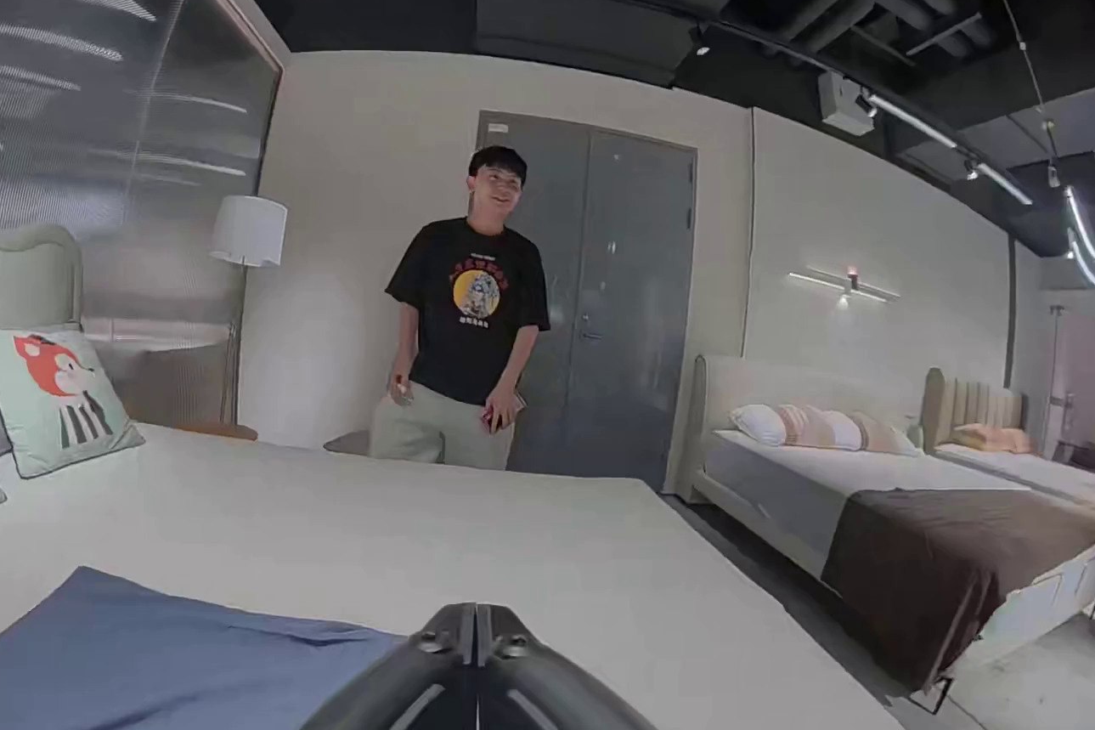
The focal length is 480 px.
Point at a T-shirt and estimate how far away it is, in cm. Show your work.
Pixel: (475, 285)
Edges: (426, 386), (509, 229)
Apparent size = √((509 − 426)² + (386 − 229)²) = 178 px
Physical size ≈ 60.0 cm
Distance from the camera = focal length × physical size ÷ apparent size = 480 × 60.0 ÷ 178 = 161.8 cm
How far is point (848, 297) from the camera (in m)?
2.888
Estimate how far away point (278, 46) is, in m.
2.380
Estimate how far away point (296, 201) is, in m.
2.699
